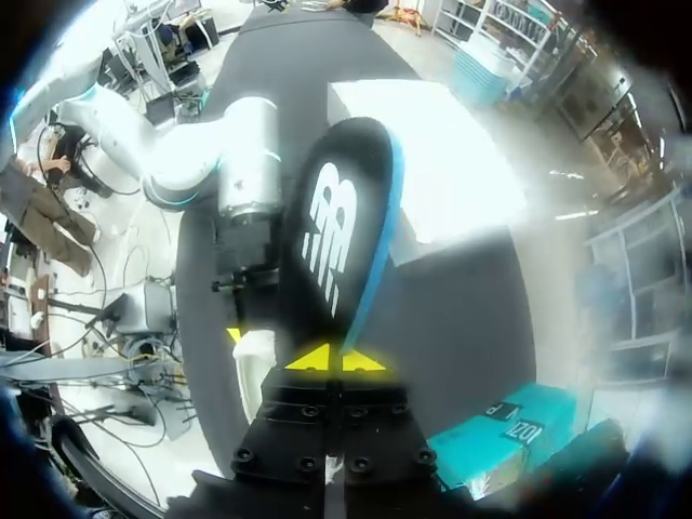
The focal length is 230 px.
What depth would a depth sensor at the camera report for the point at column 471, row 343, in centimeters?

34.7

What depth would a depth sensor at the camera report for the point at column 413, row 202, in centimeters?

29.6

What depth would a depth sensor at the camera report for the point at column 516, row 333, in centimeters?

35.2

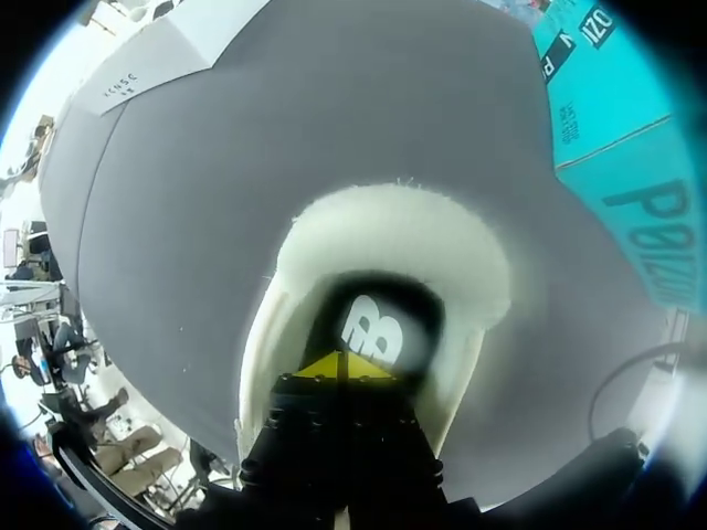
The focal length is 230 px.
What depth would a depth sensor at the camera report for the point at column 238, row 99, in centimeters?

14.8

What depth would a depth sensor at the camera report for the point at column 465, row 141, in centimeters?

13.3

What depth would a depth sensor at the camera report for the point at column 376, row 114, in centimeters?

13.8

